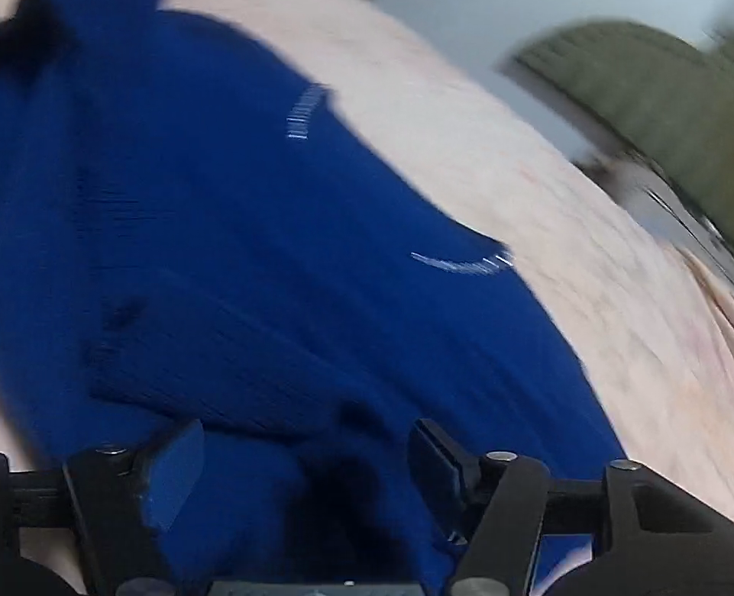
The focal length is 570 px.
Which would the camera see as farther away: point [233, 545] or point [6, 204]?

point [6, 204]

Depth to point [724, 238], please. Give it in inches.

53 inches

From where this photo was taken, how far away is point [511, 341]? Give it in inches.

13 inches

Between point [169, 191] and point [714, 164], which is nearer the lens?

point [169, 191]

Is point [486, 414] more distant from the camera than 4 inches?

yes

